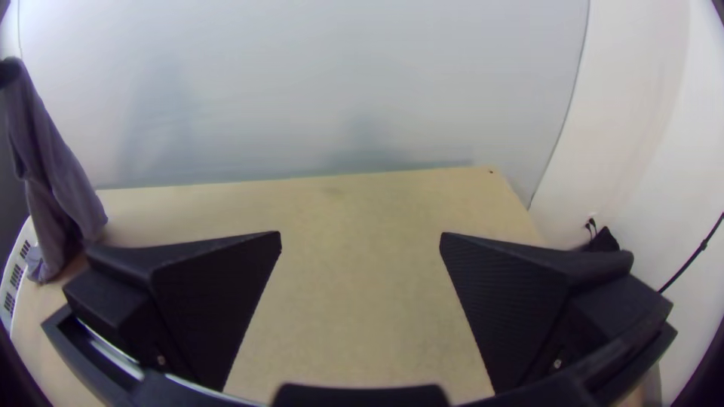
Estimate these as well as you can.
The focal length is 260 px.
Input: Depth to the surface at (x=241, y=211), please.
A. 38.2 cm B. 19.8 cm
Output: A.
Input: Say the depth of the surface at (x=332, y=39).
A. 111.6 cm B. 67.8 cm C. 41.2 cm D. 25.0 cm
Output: C.
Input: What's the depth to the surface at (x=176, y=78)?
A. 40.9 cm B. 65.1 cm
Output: A.
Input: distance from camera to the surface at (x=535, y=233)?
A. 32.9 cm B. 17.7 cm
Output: A.
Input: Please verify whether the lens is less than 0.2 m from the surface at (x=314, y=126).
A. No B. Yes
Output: A.
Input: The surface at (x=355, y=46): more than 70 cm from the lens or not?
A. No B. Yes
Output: A.
